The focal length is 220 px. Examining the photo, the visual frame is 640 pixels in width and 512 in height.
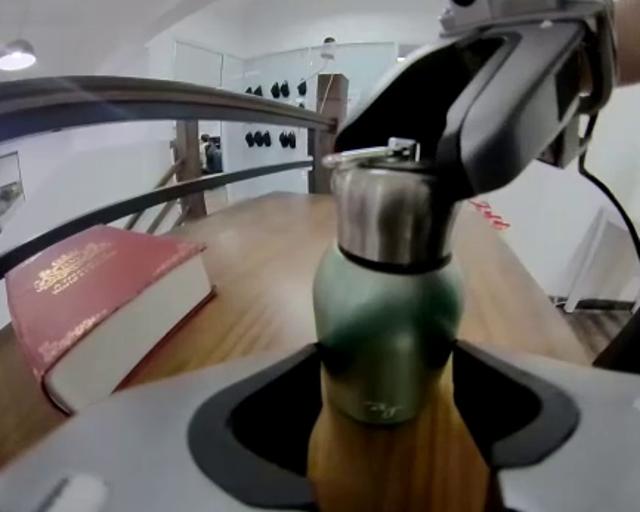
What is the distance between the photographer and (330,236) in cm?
36.0

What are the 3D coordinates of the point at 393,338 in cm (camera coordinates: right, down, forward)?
(2.6, 3.1, 7.7)

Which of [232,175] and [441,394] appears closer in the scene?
[441,394]

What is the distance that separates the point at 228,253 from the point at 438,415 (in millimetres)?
306

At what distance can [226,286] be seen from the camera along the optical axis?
0.248 metres

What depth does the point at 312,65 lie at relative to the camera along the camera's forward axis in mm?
2674

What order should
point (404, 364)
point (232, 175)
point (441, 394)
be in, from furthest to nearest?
1. point (232, 175)
2. point (441, 394)
3. point (404, 364)

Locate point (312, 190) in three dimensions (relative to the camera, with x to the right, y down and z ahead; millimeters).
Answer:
(-46, -337, 1133)

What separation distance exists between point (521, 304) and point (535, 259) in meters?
1.407

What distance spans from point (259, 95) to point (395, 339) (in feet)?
13.884

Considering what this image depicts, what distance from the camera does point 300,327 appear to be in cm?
18.7

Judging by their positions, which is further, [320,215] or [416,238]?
[320,215]

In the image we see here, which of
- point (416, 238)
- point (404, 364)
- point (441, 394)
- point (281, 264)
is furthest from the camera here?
point (281, 264)

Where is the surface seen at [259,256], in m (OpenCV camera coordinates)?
(-0.082, 0.001, 0.309)

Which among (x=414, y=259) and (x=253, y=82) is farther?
(x=253, y=82)

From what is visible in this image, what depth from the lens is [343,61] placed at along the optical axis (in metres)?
2.468

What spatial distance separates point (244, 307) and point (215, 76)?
4204mm

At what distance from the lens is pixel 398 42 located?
2.023 meters

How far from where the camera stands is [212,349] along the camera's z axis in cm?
17.1

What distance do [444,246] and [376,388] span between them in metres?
0.071

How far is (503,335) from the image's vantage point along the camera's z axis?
0.140 meters

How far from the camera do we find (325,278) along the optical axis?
84mm

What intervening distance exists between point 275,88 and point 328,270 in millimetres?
4043
